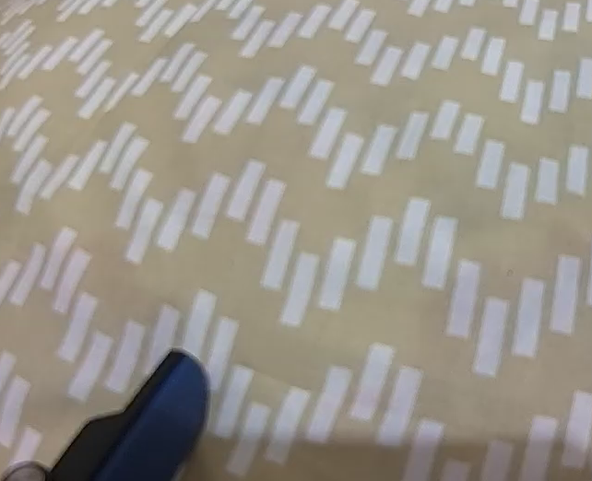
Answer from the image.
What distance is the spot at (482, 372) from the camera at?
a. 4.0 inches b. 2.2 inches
a
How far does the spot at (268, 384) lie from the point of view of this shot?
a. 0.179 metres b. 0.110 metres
b
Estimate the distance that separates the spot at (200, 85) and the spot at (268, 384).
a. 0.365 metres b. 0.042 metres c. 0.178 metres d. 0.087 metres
d
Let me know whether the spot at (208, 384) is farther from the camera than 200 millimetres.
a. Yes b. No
b
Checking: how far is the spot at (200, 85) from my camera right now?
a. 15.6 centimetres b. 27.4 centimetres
a
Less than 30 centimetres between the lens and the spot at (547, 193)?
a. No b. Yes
b
